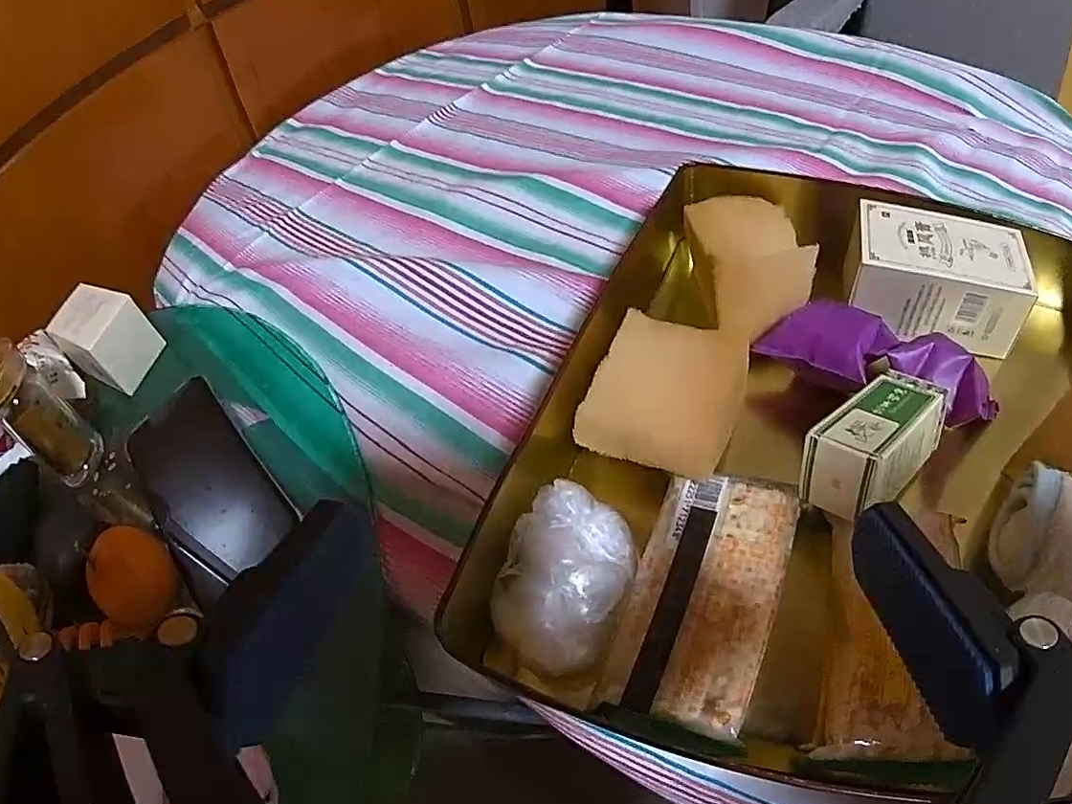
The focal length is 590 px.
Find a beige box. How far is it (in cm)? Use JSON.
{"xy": [957, 278], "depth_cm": 23.9}
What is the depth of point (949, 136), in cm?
40.4
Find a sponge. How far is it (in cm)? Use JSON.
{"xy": [665, 394], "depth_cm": 22.0}
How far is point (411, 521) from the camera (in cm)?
24.3
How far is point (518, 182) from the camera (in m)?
0.393
